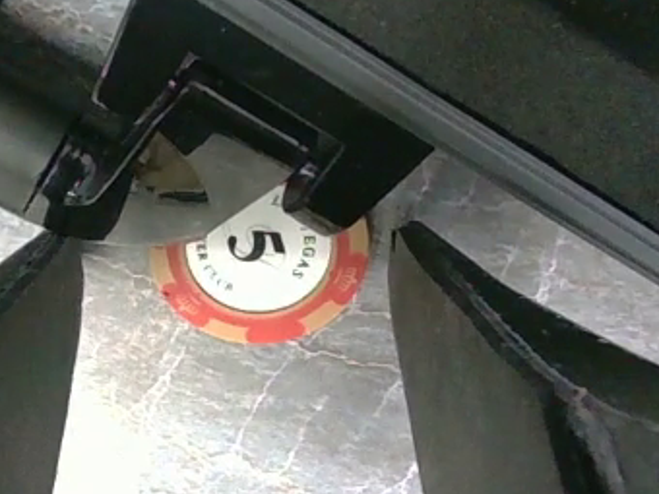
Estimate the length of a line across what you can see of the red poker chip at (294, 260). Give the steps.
Physical size ≈ 3.7 cm
Edges: (181, 315), (366, 226)
Size in the image = √((366 − 181)² + (315 − 226)²) = 205 px
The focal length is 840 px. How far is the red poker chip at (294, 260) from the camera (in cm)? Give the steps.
Distance from the camera = focal length × physical size ÷ size in the image = 840 × 3.7 ÷ 205 = 15.2 cm
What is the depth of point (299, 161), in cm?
9.9
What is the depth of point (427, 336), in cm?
11.9
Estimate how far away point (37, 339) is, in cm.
11.4
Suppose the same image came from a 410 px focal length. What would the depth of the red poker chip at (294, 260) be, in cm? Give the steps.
Distance from the camera = focal length × physical size ÷ size in the image = 410 × 3.7 ÷ 205 = 7.4 cm
